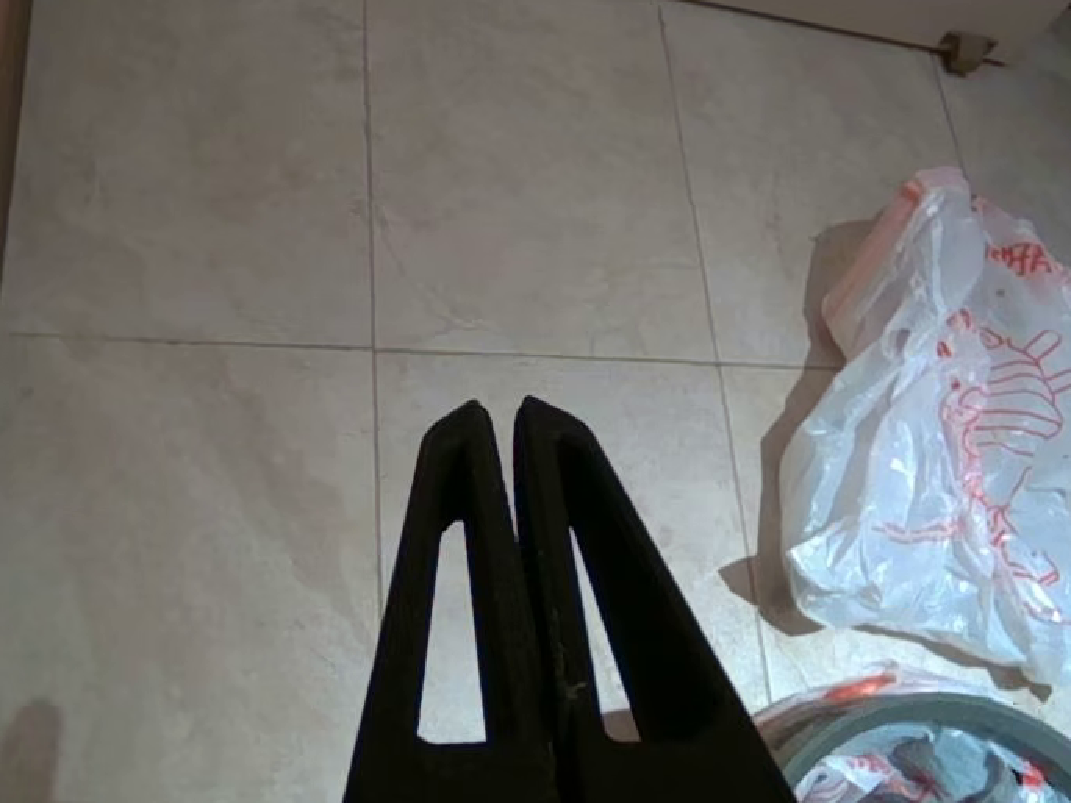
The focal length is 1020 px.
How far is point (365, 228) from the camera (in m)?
0.925
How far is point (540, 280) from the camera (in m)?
0.933
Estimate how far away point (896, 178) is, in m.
1.045
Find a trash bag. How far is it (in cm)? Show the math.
Position in the image: (945, 449)
Opposite edges: (929, 171), (950, 644)
Size in the image = √((950 - 929)² + (644 - 171)²) = 473 px
Actual size ≈ 38.6 cm
Depth = focal length × actual size / size in the image = 1020 × 38.6 / 473 = 83.2 cm
